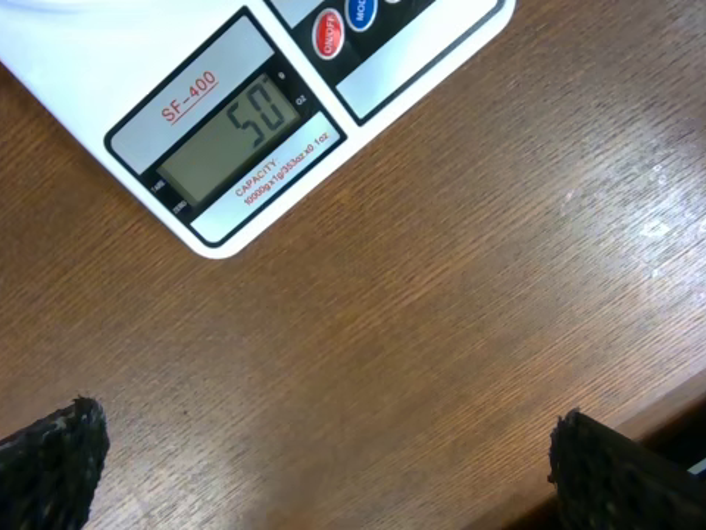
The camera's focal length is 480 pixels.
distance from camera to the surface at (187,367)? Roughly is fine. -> about 9 inches
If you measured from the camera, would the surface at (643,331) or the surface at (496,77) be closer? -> the surface at (496,77)
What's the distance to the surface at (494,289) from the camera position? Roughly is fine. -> about 9 inches
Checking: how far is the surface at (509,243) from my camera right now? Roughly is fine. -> about 8 inches
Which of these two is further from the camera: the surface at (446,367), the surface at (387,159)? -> the surface at (446,367)
